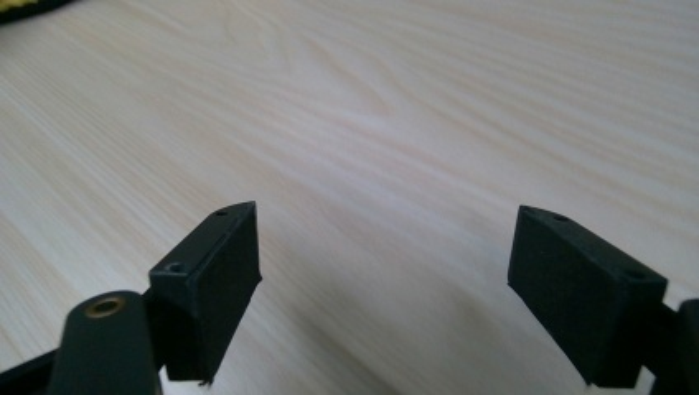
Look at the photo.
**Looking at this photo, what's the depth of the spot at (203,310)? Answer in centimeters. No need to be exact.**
Approximately 7 cm

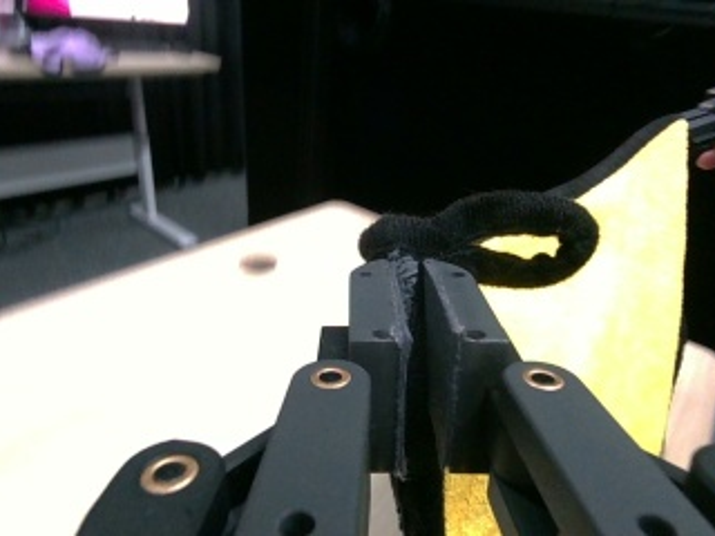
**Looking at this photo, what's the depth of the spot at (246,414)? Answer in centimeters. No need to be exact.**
Approximately 41 cm

